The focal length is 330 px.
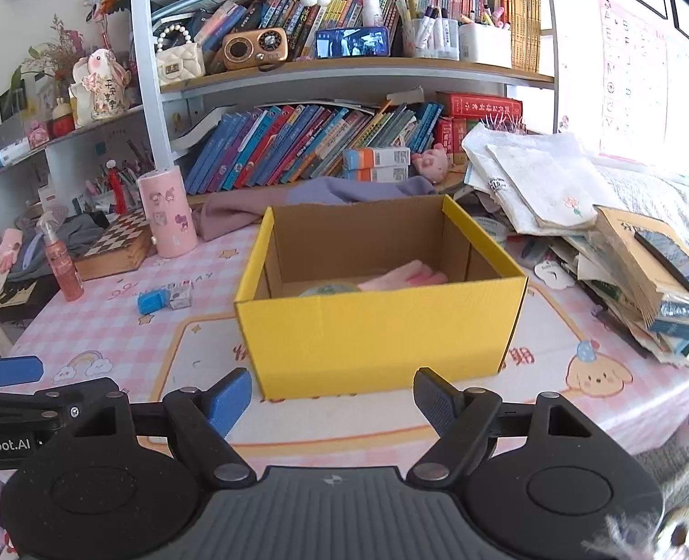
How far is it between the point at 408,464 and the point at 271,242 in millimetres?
296

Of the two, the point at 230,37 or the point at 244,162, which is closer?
the point at 230,37

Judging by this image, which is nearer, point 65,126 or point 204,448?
point 204,448

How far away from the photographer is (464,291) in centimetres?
25.4

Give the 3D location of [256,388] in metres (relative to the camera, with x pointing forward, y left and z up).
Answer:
(0.321, 0.088, -0.109)

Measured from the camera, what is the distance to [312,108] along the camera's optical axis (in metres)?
0.71

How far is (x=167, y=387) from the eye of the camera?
0.32 metres

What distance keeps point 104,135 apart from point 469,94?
3.653ft

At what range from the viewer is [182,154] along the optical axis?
27.84 inches

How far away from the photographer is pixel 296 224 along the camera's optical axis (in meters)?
0.44

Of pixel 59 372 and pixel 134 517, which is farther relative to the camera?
pixel 59 372

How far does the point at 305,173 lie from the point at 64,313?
61.4 centimetres

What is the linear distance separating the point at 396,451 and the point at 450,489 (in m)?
0.23

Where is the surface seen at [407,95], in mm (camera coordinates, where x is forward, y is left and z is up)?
(754, -162, 462)

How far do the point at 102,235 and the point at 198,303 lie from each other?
40.1 cm

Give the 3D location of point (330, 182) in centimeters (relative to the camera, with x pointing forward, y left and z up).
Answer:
(69.5, 2.8, 20.5)

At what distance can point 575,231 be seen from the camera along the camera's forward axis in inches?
18.53

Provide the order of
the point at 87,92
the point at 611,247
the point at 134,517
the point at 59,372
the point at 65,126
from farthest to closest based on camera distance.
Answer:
the point at 65,126 > the point at 87,92 > the point at 611,247 > the point at 59,372 > the point at 134,517

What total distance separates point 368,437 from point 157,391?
229 mm

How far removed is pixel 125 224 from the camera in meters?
0.65

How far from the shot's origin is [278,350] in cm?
27.3

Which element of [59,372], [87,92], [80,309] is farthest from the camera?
[87,92]

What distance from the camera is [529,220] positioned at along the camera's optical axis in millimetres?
479
